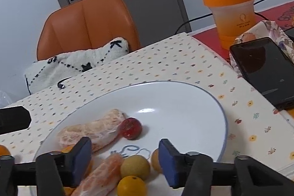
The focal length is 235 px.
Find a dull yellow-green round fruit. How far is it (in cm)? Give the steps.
Position in the image: (134, 166)
Opposite edges: (121, 165), (150, 168)
Size in pixels = √((150 - 121)² + (168 - 165)²) = 29 px
True size ≈ 2.7 cm
Depth = focal length × true size / size in pixels = 235 × 2.7 / 29 = 21.9 cm
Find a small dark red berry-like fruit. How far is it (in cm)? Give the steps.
Position in the image: (130, 127)
Opposite edges: (120, 124), (141, 133)
Size in pixels = √((141 - 120)² + (133 - 124)²) = 23 px
True size ≈ 2.7 cm
Depth = focal length × true size / size in pixels = 235 × 2.7 / 23 = 27.6 cm
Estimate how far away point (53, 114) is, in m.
0.42
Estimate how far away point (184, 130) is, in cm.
24.2
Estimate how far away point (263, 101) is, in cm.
22.1
